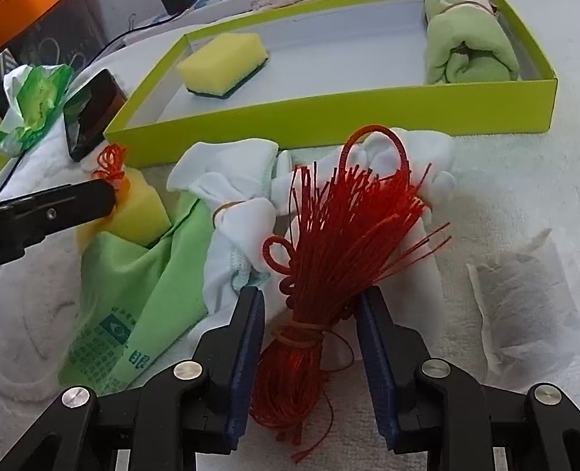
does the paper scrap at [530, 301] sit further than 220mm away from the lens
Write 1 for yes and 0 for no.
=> 0
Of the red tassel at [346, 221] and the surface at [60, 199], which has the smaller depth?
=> The red tassel at [346, 221] is closer.
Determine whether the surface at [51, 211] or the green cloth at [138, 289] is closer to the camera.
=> The closer one is the surface at [51, 211].
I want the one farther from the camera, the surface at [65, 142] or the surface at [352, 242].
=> Farther: the surface at [65, 142]
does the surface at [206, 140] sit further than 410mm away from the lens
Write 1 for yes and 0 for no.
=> 0
